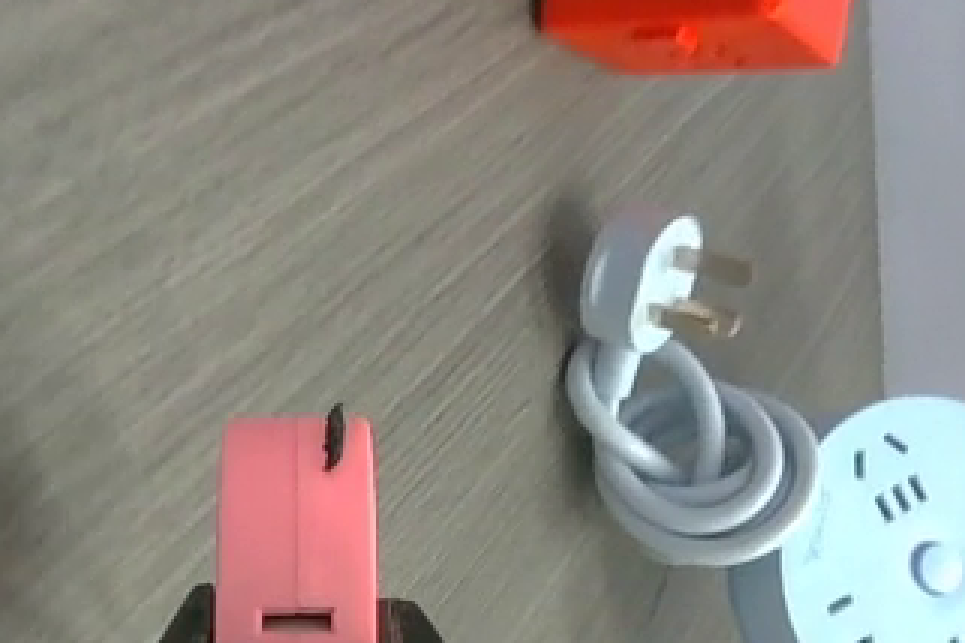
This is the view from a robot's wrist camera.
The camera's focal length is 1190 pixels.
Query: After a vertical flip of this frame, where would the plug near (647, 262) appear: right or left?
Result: Right
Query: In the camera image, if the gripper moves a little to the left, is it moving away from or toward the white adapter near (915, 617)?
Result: Away from
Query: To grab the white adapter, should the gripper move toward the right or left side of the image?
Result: Right
